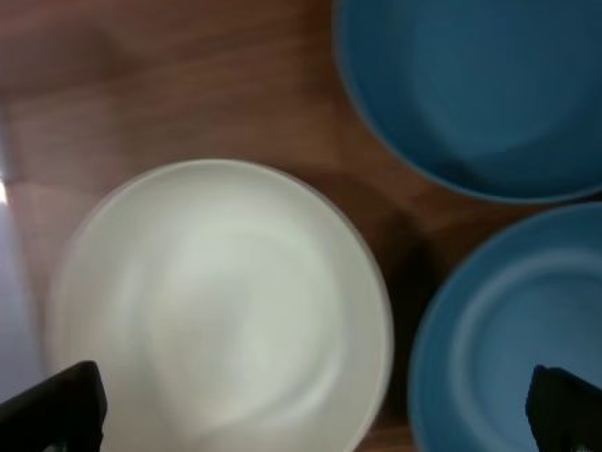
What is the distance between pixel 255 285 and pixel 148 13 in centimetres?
21.3

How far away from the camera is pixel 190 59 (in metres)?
0.321

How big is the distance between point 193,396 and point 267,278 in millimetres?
99

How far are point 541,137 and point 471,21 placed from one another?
0.089 metres

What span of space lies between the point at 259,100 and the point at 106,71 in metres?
0.120

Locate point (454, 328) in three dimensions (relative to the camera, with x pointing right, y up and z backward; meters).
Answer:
(0.099, -0.065, -0.280)

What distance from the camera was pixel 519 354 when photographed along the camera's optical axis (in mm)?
276

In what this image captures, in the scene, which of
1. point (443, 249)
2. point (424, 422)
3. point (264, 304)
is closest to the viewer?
point (424, 422)

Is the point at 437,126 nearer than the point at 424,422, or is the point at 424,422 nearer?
the point at 424,422

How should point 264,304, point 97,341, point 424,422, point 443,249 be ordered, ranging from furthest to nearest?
point 97,341, point 264,304, point 443,249, point 424,422

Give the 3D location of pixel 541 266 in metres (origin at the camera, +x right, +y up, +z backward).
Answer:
(0.153, -0.026, -0.274)

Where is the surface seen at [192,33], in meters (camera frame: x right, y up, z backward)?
(-0.078, 0.138, -0.321)

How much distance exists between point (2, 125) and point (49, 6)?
97 millimetres

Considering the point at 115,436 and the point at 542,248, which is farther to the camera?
the point at 115,436

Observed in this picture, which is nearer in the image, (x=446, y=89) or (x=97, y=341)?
(x=446, y=89)

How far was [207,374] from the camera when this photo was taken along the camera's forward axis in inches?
12.38

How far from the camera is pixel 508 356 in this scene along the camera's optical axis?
0.277m

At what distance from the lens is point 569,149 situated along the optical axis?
0.268m

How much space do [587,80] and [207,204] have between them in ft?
0.862

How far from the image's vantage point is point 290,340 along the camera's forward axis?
30.4cm

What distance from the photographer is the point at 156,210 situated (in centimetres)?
31.2

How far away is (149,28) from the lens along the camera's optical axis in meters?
0.327

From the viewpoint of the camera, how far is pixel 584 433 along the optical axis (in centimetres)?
7.4
